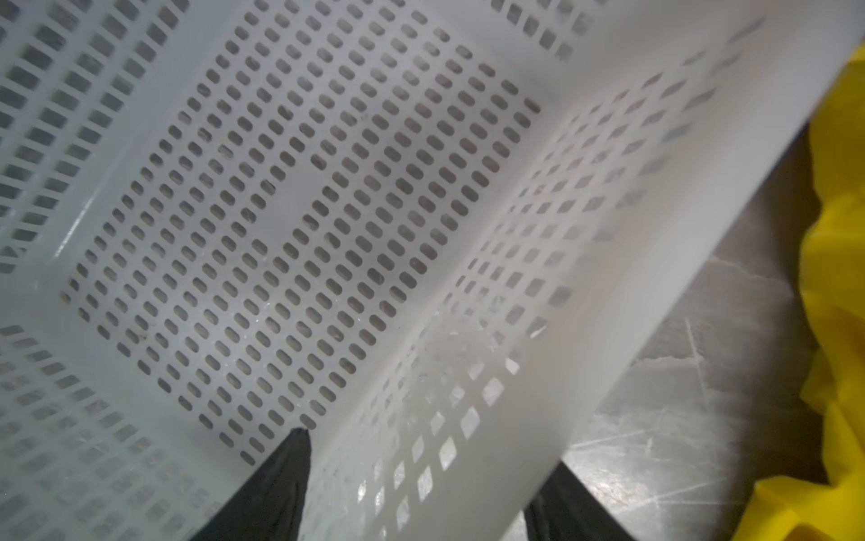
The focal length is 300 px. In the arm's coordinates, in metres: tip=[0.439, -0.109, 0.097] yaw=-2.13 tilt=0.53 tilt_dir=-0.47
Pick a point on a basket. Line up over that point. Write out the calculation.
Basket: pixel (367, 222)
Where the gripper would land: (420, 379)
Gap right in the image ≈ -0.029 m
Gap up in the image ≈ 0.082 m
Image right, in the arm's axes = (cos(yaw), sin(yaw)) = (cos(-2.13), sin(-2.13)) = (-0.531, -0.848)
Image up, in the arm's axes = (-sin(yaw), cos(yaw)) = (0.848, -0.531)
Move = gap right × image right + gap up × image up = -0.029 × (-0.531, -0.848) + 0.082 × (0.848, -0.531) = (0.085, -0.019) m
New position = tip + move = (0.439, -0.109) + (0.085, -0.019) = (0.524, -0.128) m
Distance to move = √(0.085² + (-0.019)²) = 0.087 m
Lined up already (within 0.02 m)? 0.087 ≥ 0.02, so no
